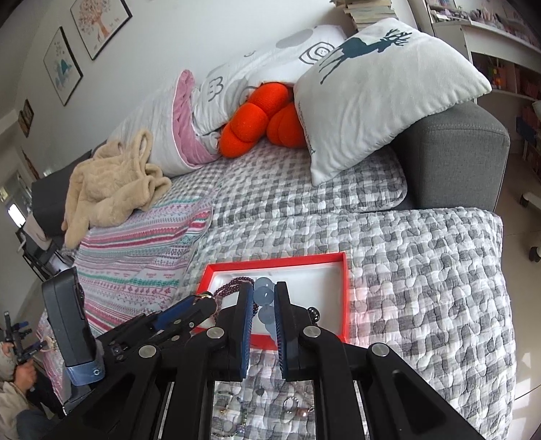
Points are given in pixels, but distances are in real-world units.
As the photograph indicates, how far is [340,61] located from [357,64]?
0.059 metres

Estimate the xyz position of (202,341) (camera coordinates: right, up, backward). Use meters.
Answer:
(-0.024, -0.042, -0.067)

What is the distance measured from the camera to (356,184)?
40.7 cm

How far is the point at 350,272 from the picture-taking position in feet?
0.874

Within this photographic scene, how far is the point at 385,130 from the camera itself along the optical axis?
0.306m

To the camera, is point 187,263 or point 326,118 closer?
point 326,118

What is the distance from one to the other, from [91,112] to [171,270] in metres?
1.638

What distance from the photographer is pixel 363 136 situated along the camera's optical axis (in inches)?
13.13

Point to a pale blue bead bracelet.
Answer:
(264, 294)

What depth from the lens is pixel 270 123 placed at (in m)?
0.658

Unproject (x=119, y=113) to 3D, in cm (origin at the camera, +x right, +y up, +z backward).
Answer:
(-101.9, 74.7, -113.9)

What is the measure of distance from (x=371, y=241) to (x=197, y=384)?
0.291m

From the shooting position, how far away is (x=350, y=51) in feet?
1.103

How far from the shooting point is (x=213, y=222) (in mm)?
513

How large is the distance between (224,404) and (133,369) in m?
0.214

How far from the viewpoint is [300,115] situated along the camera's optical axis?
452mm

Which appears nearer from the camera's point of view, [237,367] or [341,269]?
[237,367]

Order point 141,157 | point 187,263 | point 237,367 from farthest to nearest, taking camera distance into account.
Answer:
point 141,157 > point 187,263 > point 237,367
